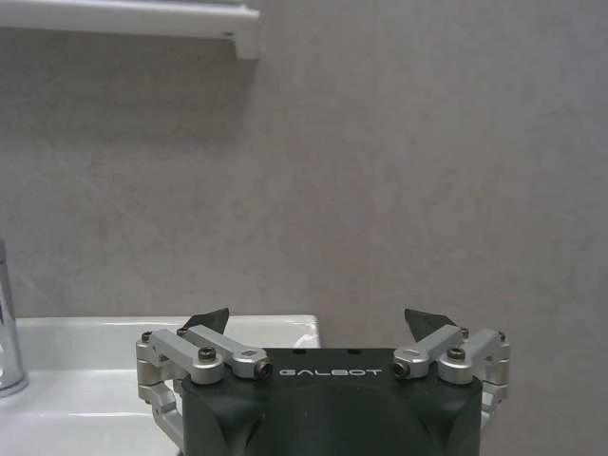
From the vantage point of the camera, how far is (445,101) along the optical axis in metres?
0.529

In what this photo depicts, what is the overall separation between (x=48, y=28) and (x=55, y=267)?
31.4cm

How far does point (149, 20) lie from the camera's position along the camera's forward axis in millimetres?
393

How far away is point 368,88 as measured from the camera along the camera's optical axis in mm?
518

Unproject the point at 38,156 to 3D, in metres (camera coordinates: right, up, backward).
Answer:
(-0.351, 0.101, -0.496)

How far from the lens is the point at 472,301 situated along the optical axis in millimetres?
580

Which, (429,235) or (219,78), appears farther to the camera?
(429,235)

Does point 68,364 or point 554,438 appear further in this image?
point 554,438

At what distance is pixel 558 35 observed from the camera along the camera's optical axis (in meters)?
0.528

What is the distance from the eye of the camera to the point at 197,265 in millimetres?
535

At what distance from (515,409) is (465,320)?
7.60 inches

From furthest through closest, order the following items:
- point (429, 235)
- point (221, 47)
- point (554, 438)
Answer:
1. point (554, 438)
2. point (429, 235)
3. point (221, 47)

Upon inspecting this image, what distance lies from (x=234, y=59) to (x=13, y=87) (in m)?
0.290

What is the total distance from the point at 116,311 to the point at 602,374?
79.6 cm

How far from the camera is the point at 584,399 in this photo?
629 mm

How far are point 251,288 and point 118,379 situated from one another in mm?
214

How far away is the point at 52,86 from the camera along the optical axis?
1.594ft

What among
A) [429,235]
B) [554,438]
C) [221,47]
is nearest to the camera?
[221,47]

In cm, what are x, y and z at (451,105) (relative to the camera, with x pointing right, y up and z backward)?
(22.0, 18.0, -53.1)

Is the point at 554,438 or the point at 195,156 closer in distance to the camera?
the point at 195,156

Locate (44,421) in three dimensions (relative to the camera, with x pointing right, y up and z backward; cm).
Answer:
(-29.2, -21.9, -42.2)

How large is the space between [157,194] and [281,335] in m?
0.265

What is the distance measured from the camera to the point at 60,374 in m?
0.500
